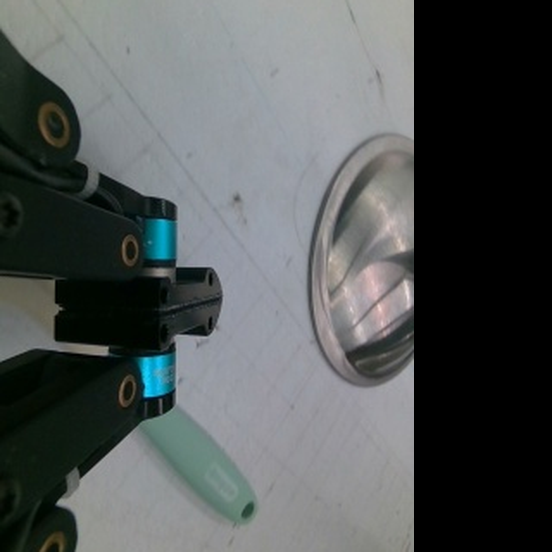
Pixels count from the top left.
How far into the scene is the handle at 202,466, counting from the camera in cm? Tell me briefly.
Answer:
15.5 cm from the camera.
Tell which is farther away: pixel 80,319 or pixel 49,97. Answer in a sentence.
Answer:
It's pixel 80,319.
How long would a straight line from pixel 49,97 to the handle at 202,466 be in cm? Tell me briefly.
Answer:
Estimated: 14.7 cm.
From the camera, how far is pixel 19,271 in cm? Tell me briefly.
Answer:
Roughly 4.7 cm from the viewpoint.
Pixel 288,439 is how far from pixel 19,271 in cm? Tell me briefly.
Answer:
Somewhere around 17.9 cm.
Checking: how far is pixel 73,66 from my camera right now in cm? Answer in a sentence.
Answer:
It's 11.0 cm away.
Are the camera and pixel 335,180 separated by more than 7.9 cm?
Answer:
Yes
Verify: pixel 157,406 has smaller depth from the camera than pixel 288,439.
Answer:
Yes
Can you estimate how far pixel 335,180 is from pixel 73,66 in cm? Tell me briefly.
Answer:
Roughly 12.9 cm.
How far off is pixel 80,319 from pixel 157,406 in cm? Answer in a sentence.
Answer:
It comes to 2.5 cm.
